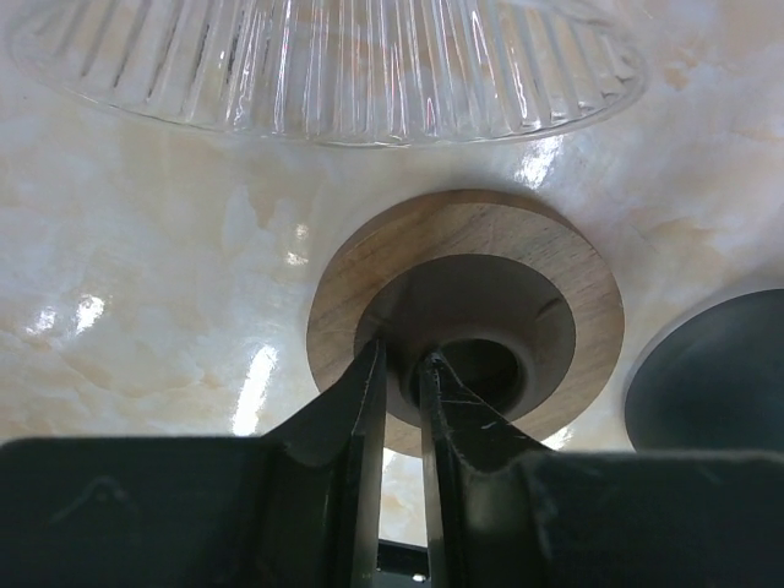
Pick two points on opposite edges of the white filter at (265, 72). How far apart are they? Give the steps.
Physical size: about 15.7 cm
Endpoints: (31, 72), (643, 72)
Apparent size = 643 - 31 = 612 px
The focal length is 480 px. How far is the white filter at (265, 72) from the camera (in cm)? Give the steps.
Distance from the camera = focal length * physical size / apparent size = 480 * 15.7 / 612 = 12.3 cm
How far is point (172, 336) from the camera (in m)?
0.160
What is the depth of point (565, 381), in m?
0.162
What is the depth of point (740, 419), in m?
0.144
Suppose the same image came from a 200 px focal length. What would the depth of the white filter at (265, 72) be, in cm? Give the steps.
Distance from the camera = focal length * physical size / apparent size = 200 * 15.7 / 612 = 5.1 cm
